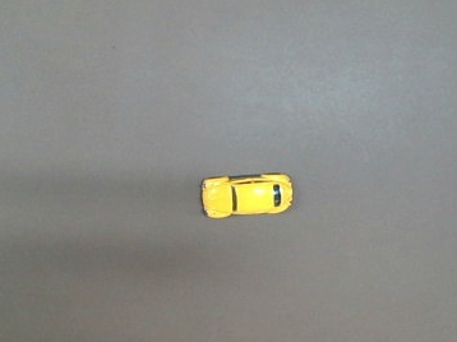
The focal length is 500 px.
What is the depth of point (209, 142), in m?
0.594
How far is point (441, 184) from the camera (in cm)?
60.5
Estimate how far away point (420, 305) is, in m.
0.620
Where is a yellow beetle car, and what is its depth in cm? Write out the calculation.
Location: (264, 193)
Edges: (202, 198), (292, 192)
Apparent size = √((292 - 202)² + (198 - 192)²) = 90 px
True size ≈ 10.7 cm
Distance = focal length · true size / apparent size = 500 · 10.7 / 90 = 59.4 cm
